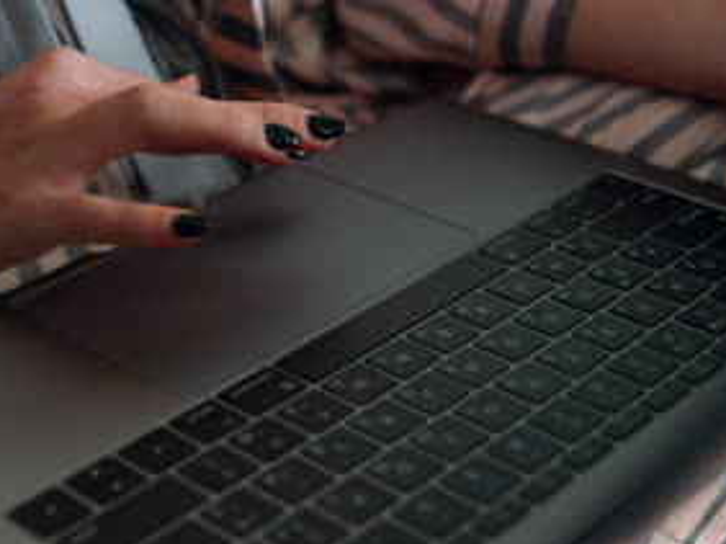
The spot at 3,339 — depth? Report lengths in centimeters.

65.5

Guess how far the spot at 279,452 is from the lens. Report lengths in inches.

23.6

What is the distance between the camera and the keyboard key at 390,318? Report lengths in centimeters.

65.5

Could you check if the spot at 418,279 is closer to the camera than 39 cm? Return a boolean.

false

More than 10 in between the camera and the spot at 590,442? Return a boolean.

true

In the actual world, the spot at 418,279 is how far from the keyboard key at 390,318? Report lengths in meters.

0.026

